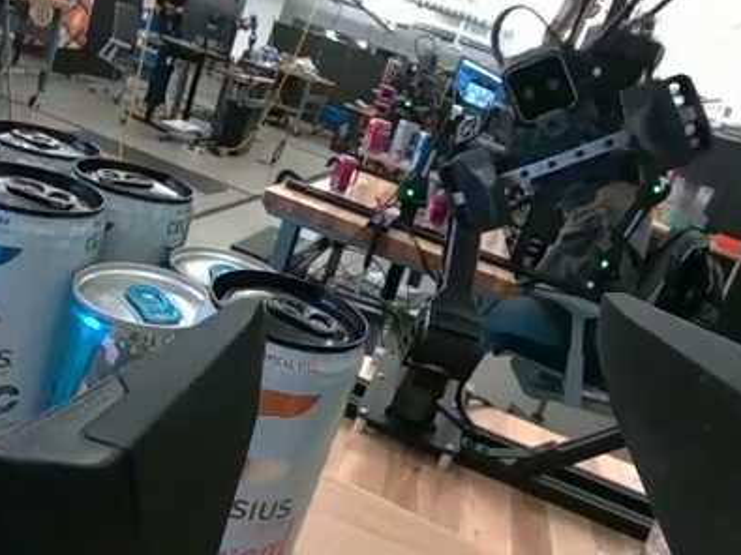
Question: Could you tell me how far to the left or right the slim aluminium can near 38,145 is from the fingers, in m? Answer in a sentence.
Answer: The left-right offset of the slim aluminium can near 38,145 with respect to the end effector is 0.169 meters to the left.

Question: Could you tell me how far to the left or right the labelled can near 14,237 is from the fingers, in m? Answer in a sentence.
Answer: The left-right offset of the labelled can near 14,237 with respect to the end effector is 0.129 meters to the left.

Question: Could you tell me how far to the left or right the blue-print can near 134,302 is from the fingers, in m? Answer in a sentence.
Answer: The left-right offset of the blue-print can near 134,302 with respect to the end effector is 0.095 meters to the left.

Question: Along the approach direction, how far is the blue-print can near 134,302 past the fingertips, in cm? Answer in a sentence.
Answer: To be level with the blue-print can near 134,302, the gripper must still advance 9.5 centimeters.

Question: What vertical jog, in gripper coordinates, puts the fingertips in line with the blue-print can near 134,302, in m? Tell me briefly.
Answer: You'd move 0.044 meters down.

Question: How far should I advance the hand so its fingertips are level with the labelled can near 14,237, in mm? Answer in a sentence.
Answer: Moving straight along its axis, the tool tip reaches the level of the labelled can near 14,237 after 89 millimeters.

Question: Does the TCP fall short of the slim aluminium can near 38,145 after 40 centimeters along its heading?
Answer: No.

